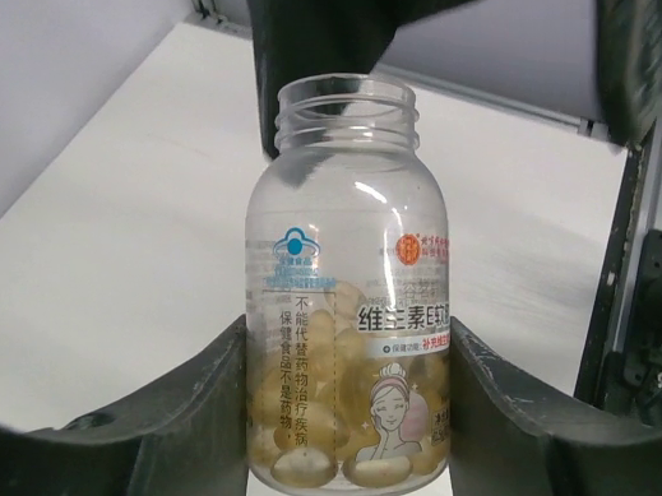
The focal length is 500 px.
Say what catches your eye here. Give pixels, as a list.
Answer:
- clear vial (346, 278)

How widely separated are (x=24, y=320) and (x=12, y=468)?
2.012ft

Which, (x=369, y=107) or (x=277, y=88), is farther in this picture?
(x=277, y=88)

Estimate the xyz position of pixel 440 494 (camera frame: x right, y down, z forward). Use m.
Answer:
(0.102, 0.230, 0.449)

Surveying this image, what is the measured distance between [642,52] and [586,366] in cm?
50.1

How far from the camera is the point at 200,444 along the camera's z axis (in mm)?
93

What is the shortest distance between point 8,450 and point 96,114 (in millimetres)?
776

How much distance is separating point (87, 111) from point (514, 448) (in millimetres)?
775

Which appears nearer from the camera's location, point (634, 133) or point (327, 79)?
point (634, 133)

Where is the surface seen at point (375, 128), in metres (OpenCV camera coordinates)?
(0.011, -0.028, 0.117)

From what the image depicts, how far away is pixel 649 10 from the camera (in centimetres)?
7.8

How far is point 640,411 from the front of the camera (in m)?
0.466

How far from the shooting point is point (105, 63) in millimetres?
723

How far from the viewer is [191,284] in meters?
0.579

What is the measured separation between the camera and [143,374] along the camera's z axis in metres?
0.530

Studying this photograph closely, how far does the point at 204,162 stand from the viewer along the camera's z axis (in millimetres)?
670

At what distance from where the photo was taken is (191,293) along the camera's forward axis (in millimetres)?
574

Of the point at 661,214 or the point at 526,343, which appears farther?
the point at 661,214
